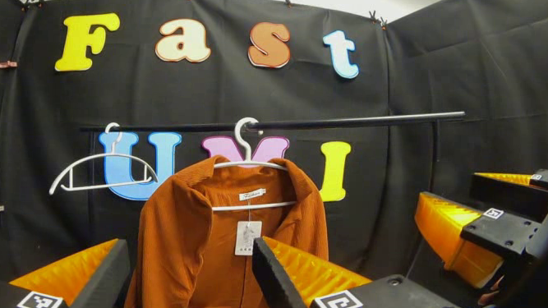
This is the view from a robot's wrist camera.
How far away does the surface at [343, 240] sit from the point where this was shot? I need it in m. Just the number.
1.164
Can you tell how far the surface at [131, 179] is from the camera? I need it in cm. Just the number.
86.5
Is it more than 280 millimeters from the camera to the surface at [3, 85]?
Yes.
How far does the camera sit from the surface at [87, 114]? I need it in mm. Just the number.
814
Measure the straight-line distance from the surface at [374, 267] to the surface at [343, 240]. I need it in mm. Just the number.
277
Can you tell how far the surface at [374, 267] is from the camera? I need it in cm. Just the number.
115.7
